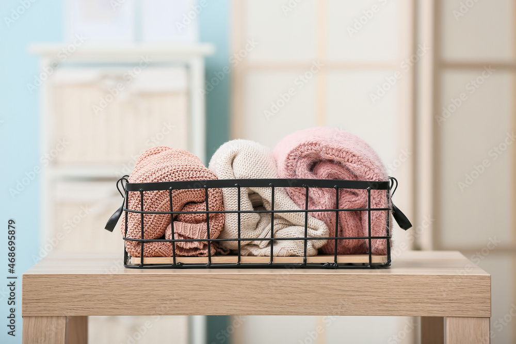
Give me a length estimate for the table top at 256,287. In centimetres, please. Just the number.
54

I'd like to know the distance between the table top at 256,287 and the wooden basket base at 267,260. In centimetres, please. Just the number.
5

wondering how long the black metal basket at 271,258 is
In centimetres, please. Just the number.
37

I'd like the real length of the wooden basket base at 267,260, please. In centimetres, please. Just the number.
31

